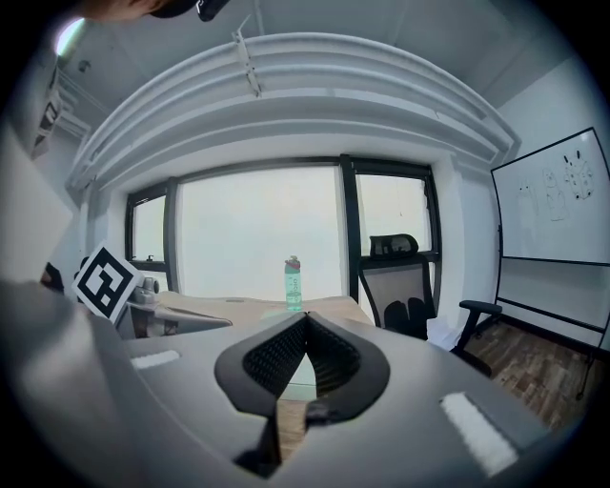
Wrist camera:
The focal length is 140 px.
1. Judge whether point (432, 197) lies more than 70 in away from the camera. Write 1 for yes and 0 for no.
0
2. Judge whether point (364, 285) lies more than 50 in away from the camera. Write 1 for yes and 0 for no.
0
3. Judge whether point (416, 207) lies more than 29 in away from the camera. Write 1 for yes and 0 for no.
1
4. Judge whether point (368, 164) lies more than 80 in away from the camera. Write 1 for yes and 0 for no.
0
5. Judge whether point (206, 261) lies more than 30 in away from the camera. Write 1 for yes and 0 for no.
1
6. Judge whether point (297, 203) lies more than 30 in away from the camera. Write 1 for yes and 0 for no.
1
